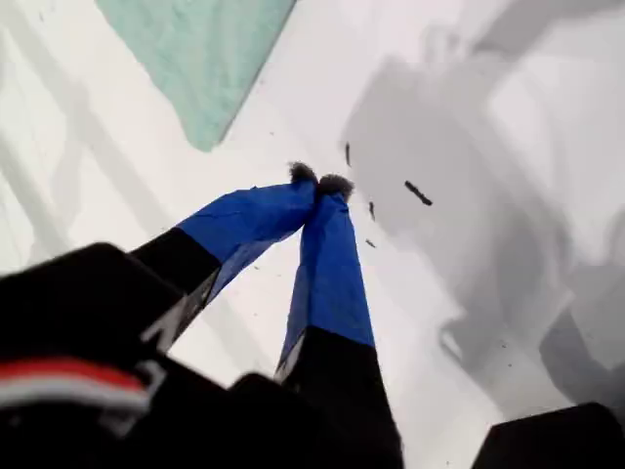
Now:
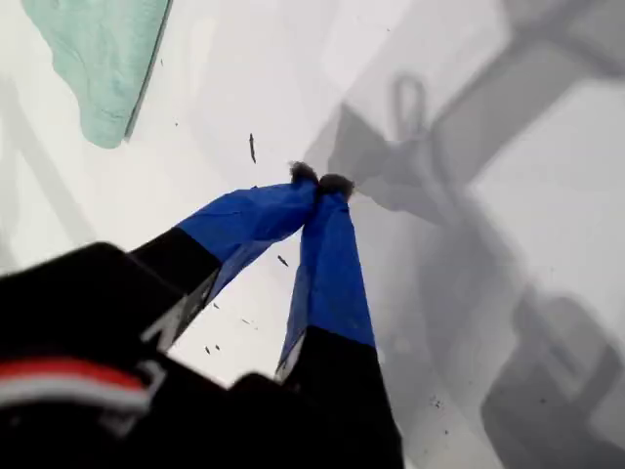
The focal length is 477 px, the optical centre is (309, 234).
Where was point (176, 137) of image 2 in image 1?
[273, 141]
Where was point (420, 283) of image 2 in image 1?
[493, 253]
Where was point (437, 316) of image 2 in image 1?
[507, 277]
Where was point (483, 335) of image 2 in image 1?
[544, 289]
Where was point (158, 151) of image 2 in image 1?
[254, 153]
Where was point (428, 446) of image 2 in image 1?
[494, 379]
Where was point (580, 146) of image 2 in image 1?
out of view
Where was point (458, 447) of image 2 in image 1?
[520, 377]
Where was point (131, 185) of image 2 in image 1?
[223, 181]
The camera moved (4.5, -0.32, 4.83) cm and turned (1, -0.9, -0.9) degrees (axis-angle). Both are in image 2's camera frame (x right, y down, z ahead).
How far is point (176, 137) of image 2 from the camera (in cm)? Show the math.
Match in image 1: (273, 141)
Lens distortion: small
Without the rotation = (273, 141) rotated by (-1, 0.9, 0.9) degrees = (282, 149)
Disparity in x = 282 - 176 = 106 px
Pixels from centre = 282 - 309 = -27 px
Depth = (focal length * move right - pixels from centre * move ahead) / disparity = (477 * 4.5 - (-27) * 4.83) / 106 = (2146.5 - (-130.41)) / 106 = 2276.91 / 106 = 21.5 cm
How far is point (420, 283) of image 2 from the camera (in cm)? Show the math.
Match in image 1: (493, 253)
Lens distortion: small
Without the rotation = (493, 253) rotated by (-1, 0.9, 0.9) degrees = (501, 264)
Disparity in x = 501 - 420 = 81 px
Pixels from centre = 501 - 309 = 192 px
Depth = (focal length * move right - pixels from centre * move ahead) / disparity = (477 * 4.5 - 192 * 4.83) / 81 = (2146.5 - 927.36) / 81 = 1219.14 / 81 = 15.1 cm
